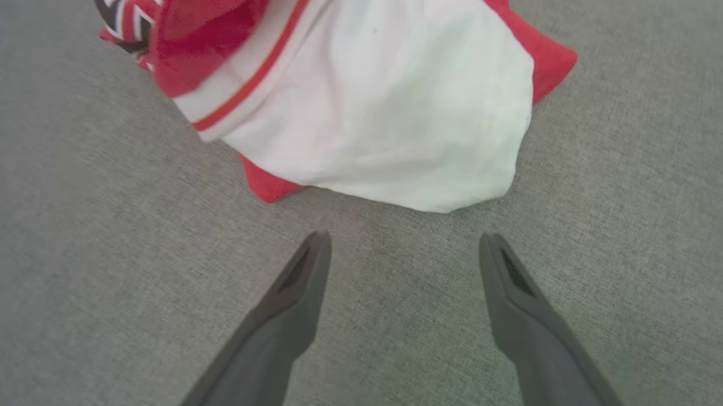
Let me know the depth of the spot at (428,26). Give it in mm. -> Roughly 129 mm.
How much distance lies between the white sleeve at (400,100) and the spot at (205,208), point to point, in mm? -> Estimated: 97 mm.
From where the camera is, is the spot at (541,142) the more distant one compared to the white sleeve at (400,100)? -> Yes
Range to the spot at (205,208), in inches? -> 6.8 in, roughly.
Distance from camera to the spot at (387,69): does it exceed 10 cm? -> Yes
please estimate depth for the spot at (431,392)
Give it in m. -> Approximately 0.145 m.
